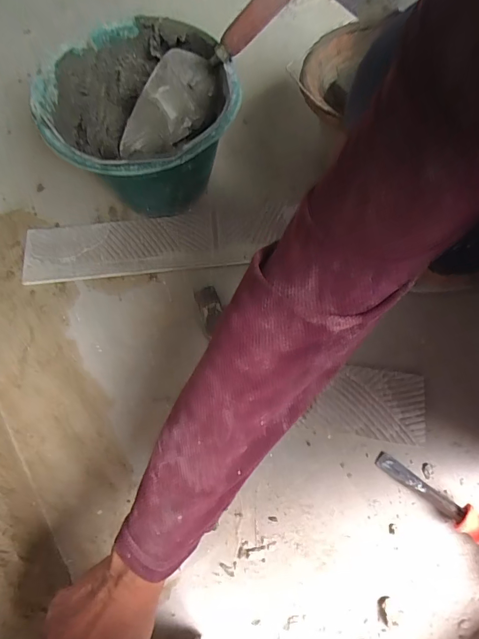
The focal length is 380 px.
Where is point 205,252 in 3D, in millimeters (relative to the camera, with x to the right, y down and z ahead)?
(-53, -105, 583)

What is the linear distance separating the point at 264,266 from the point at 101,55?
0.455 metres

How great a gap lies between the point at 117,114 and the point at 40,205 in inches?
7.77

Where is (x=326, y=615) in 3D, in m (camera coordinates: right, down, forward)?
(0.100, 0.337, 0.428)

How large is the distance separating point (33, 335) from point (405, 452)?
53.9 centimetres

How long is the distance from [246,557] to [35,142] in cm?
68.8

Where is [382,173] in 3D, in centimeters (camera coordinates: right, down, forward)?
(7.7, -7.8, 20.2)

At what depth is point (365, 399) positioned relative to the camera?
0.505 meters

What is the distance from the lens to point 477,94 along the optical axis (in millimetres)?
170

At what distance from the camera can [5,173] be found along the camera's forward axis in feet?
2.017

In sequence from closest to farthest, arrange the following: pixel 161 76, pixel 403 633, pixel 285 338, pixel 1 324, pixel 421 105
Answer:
pixel 421 105
pixel 285 338
pixel 403 633
pixel 161 76
pixel 1 324

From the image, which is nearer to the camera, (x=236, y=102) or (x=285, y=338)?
(x=285, y=338)

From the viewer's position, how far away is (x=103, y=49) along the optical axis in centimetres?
50.9

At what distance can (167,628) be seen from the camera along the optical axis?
42.6 cm

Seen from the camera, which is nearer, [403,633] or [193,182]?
[403,633]

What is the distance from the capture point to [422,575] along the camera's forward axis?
44.4cm

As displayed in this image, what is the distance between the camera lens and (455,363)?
527 mm

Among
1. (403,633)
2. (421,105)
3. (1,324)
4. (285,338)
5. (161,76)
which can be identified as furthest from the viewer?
(1,324)

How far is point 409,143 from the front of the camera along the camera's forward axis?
192mm

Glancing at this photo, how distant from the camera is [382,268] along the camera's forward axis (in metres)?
0.220

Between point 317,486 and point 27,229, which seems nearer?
point 317,486

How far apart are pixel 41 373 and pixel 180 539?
0.336 m

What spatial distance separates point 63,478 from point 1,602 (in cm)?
14.2
